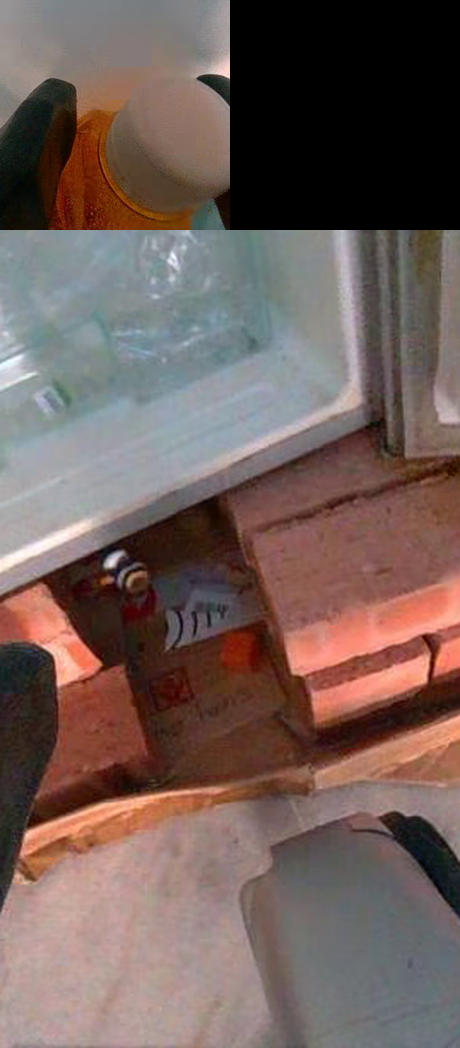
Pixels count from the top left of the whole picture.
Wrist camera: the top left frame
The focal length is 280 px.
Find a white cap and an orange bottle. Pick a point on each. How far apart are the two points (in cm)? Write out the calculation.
White cap: at (177, 143), depth ≈ 6.0 cm
Orange bottle: at (94, 215), depth ≈ 7.4 cm
Gap in the image plane ≈ 2.9 cm
Depth gap = 7.4 - 6.0 = 1.4 cm
Straight-line distance = √(gap in the image plane² + depth gap²) = √(2.9² + 1.4²) = 3.2 cm
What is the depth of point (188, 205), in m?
0.066
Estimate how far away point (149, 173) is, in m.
0.061
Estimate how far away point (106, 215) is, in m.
0.073
